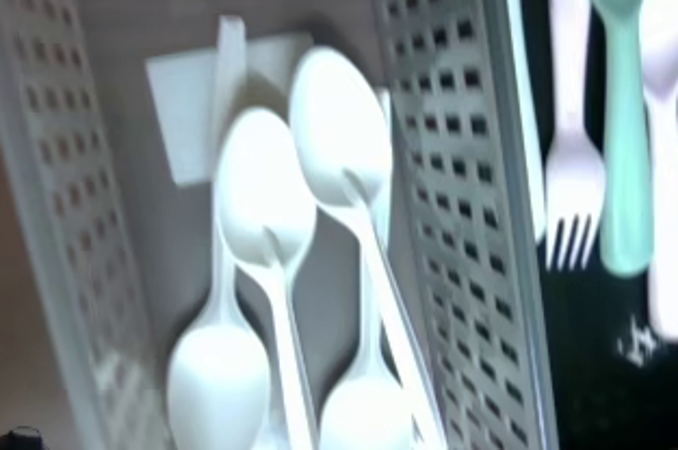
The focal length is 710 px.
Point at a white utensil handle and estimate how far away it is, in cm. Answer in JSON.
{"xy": [676, 301], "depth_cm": 29.8}
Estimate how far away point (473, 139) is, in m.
0.208
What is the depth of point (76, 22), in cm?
23.7
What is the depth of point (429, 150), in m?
0.244
